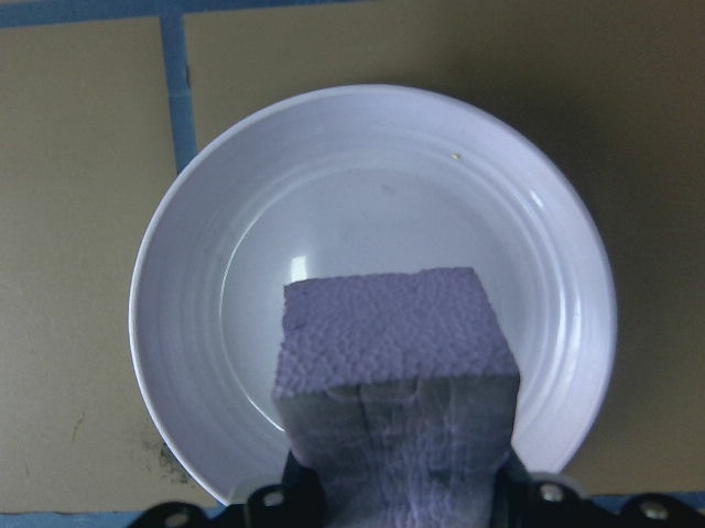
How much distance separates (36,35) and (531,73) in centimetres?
21.3

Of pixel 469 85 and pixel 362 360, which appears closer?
pixel 362 360

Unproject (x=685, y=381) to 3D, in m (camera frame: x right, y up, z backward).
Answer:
(0.152, -0.056, -0.236)

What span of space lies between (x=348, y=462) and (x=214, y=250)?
13.2cm

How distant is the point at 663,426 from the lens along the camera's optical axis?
24.0 centimetres

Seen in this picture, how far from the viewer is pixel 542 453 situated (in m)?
0.223

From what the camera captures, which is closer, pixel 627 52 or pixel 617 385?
pixel 627 52

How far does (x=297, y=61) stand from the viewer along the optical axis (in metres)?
0.217

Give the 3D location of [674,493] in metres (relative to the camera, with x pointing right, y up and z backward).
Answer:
(0.154, -0.114, -0.247)

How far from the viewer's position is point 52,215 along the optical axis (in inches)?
9.13

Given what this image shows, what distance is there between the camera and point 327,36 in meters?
0.214

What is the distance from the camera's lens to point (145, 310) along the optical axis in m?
0.213

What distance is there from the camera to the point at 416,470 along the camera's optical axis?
0.116 meters

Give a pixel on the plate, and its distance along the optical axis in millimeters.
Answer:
(165, 318), 219 millimeters

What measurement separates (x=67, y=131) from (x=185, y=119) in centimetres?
5.3

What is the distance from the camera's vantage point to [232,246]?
0.733ft

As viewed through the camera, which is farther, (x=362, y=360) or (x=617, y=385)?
(x=617, y=385)

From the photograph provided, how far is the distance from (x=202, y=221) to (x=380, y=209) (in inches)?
2.98

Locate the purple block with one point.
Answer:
(397, 342)
